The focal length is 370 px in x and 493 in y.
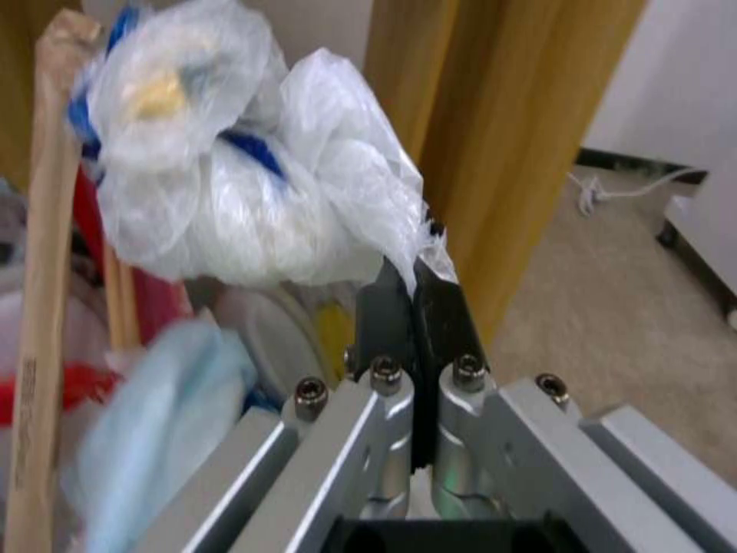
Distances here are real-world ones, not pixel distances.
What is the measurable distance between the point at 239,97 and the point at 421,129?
0.48m

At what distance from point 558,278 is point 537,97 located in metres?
0.51

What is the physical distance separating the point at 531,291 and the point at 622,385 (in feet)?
0.72

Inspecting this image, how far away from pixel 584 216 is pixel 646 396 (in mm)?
491

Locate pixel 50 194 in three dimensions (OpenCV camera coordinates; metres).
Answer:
(-0.116, -0.023, 0.135)

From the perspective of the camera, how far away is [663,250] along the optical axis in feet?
3.52

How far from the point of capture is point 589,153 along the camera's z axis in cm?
129.9

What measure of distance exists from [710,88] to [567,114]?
126.7cm

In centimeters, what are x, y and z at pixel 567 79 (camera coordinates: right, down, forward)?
(22.4, -16.8, 41.7)

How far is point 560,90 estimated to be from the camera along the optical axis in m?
0.43

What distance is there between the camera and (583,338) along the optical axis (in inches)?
30.57

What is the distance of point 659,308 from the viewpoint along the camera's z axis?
89.8 centimetres

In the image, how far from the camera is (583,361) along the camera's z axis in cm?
73.6

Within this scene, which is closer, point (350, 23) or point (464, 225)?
point (464, 225)

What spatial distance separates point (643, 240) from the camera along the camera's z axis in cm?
108.4

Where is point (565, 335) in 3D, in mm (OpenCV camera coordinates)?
(409, 89, 771)

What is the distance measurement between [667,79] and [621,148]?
19.3cm

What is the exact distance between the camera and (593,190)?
3.739 feet

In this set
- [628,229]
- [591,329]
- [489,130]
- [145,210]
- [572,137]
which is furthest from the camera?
[628,229]

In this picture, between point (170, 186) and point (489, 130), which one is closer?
point (170, 186)

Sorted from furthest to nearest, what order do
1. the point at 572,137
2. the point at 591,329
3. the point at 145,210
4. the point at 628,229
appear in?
the point at 628,229
the point at 591,329
the point at 572,137
the point at 145,210

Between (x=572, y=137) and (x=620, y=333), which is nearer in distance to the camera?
(x=572, y=137)

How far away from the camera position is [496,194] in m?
0.55
